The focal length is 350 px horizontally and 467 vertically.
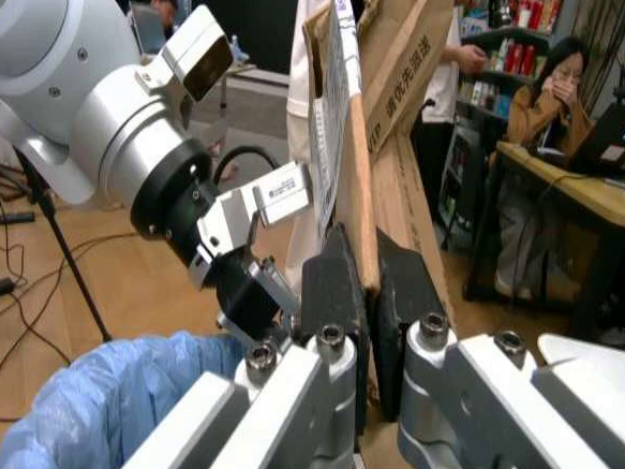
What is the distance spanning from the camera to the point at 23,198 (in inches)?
91.04

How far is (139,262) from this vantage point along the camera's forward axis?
1914mm

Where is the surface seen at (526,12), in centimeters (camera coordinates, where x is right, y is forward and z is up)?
(148.4, 238.1, 115.0)

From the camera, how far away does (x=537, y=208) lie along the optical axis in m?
1.816

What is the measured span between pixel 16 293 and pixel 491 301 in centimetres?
251.4

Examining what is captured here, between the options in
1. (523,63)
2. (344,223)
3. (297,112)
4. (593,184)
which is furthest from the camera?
(523,63)

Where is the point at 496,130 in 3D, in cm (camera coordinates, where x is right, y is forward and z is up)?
(124.7, 232.8, 52.7)

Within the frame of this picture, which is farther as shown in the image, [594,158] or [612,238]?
[594,158]

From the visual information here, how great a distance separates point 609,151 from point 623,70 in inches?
76.54

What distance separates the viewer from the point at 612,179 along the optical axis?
1.473 meters

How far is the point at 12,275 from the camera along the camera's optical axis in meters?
1.681

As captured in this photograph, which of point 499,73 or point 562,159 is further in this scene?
point 499,73

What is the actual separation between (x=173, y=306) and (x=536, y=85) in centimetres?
208.8

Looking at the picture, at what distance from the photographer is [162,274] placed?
186.1cm

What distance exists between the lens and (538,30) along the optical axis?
2335 mm

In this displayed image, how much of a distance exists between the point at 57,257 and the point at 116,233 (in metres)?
0.328

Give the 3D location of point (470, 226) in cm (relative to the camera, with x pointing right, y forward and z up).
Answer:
(111.0, 242.6, 3.9)

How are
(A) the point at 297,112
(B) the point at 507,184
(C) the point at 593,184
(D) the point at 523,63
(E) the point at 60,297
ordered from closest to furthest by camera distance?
1. (A) the point at 297,112
2. (C) the point at 593,184
3. (E) the point at 60,297
4. (B) the point at 507,184
5. (D) the point at 523,63

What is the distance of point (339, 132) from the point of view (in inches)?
5.50

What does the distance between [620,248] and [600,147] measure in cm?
54.7

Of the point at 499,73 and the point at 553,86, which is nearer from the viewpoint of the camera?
the point at 553,86

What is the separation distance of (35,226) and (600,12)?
436.3cm

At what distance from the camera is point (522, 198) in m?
1.884
